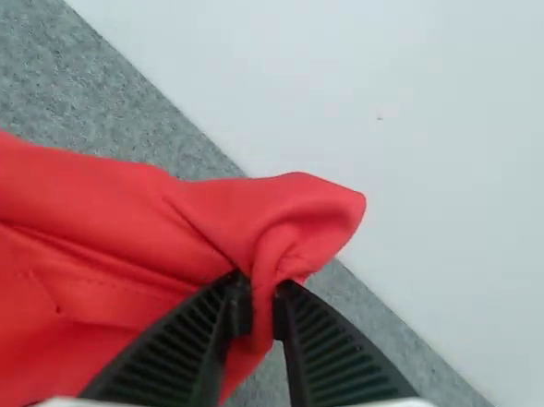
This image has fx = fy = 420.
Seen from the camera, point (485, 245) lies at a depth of 38 centimeters.
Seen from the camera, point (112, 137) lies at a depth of 31 centimeters.
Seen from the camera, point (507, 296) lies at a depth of 40 centimeters.
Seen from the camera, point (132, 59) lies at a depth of 36 centimeters.
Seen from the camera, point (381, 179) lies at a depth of 37 centimeters.
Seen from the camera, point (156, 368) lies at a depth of 9 centimeters.
